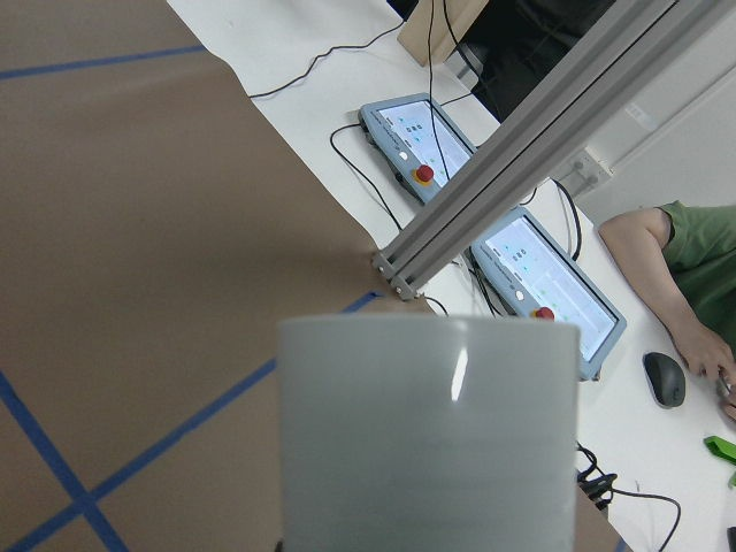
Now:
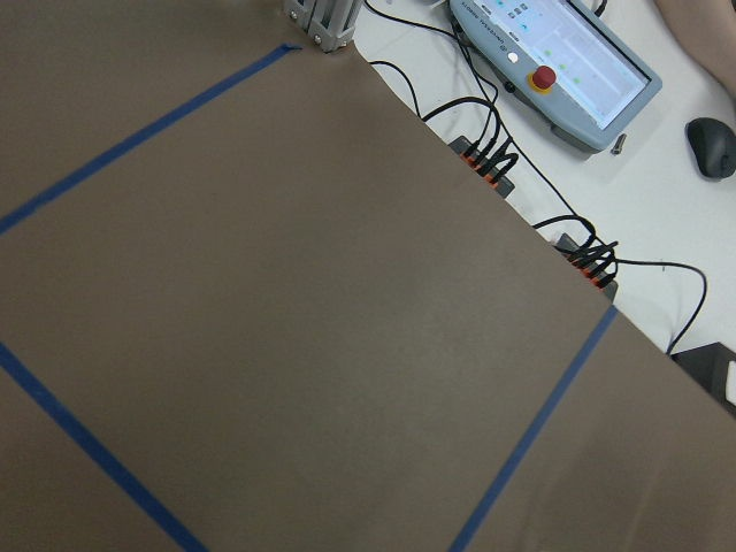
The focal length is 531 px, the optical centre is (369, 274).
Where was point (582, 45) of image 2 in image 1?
[567, 287]
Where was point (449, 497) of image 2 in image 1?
out of view
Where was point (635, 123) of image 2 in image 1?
[609, 356]
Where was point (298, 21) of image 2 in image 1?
[384, 273]
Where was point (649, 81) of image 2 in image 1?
[617, 320]
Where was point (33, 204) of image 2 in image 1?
[183, 431]
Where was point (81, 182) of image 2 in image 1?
[221, 411]
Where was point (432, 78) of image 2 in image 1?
[457, 304]
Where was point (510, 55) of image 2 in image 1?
[517, 293]
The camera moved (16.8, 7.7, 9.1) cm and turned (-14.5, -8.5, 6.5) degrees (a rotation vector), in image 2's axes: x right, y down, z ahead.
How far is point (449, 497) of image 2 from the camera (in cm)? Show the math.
Match in image 1: out of view, so can't triangulate
Depth by eye ~ 40.5 cm
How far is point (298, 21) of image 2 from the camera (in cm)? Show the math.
Match in image 1: (384, 273)
Lens distortion: small
Without the rotation = (384, 273) rotated by (14.5, 8.5, -6.5) degrees = (458, 128)
Parallax in x = 458 - 298 = 160 px
Pixels from centre = 458 - 369 = 89 px
Depth = (focal length * move right - pixels from centre * move ahead) / parallax = (531 * 16.8 - 89 * 9.1) / 160 = (8920.8 - 809.9) / 160 = 8110.9 / 160 = 50.7 cm
